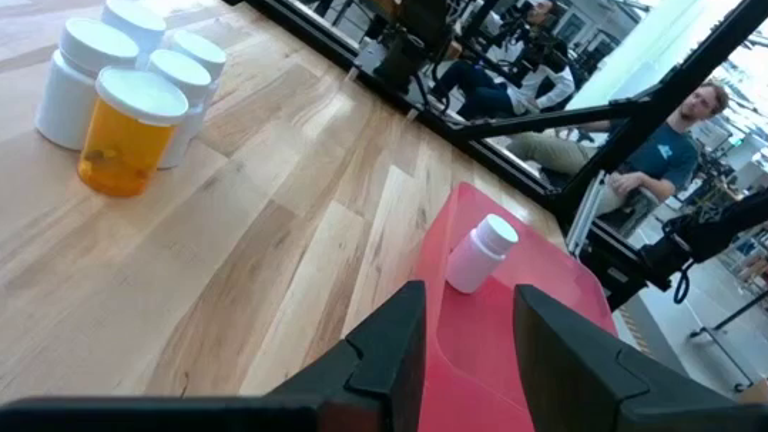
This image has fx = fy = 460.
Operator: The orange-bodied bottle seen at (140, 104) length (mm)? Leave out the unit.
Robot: 77
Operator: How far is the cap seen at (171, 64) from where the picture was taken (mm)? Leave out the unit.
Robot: 291
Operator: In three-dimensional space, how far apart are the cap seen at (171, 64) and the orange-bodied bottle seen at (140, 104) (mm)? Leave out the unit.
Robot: 54
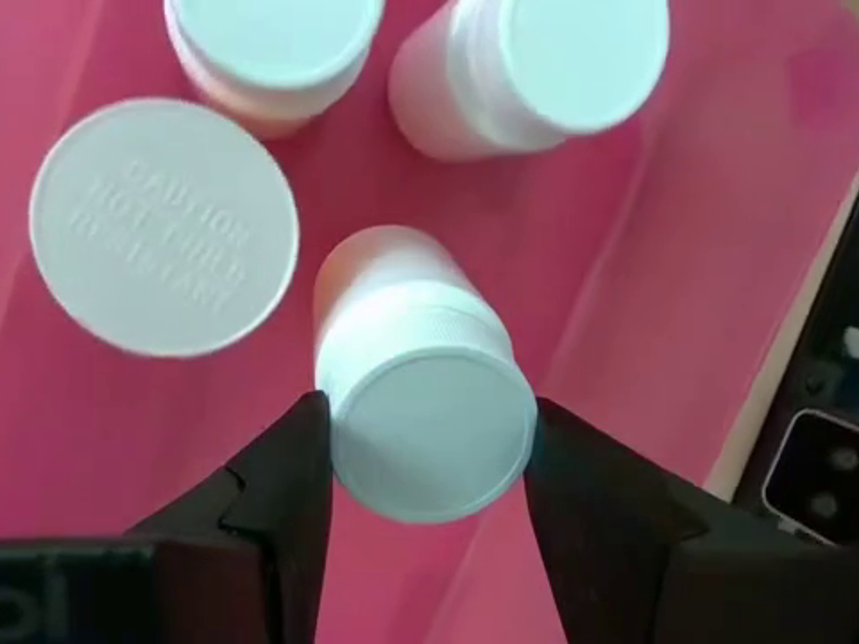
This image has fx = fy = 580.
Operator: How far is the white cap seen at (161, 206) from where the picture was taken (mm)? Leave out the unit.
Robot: 103
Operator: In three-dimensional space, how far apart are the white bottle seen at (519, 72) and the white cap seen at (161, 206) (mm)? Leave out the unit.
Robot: 71
